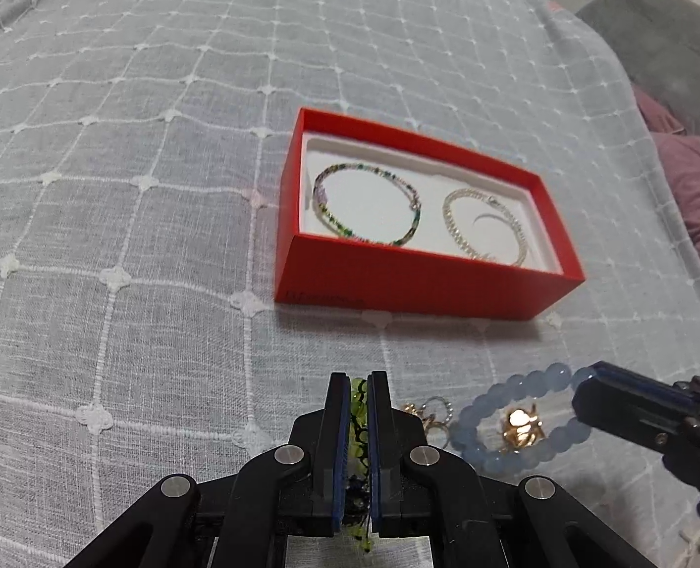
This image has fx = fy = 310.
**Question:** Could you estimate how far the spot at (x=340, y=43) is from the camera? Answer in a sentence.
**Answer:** In camera coordinates, the spot at (x=340, y=43) has a depth of 0.394 m.

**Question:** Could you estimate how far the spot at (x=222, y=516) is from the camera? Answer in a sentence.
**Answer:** In camera coordinates, the spot at (x=222, y=516) has a depth of 0.063 m.

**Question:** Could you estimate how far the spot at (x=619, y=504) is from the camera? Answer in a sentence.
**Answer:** In camera coordinates, the spot at (x=619, y=504) has a depth of 0.167 m.

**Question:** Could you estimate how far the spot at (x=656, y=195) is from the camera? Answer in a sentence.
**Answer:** In camera coordinates, the spot at (x=656, y=195) has a depth of 0.441 m.

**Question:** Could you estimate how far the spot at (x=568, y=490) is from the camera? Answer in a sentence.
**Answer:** In camera coordinates, the spot at (x=568, y=490) has a depth of 0.168 m.

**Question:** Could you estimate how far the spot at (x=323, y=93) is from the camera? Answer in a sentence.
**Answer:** In camera coordinates, the spot at (x=323, y=93) has a depth of 0.304 m.

